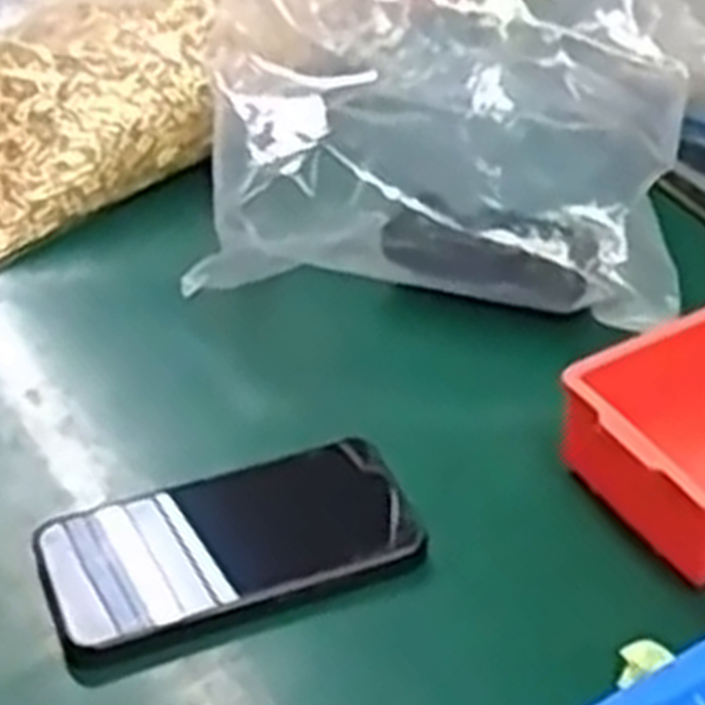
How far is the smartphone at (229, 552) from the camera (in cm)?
62.1
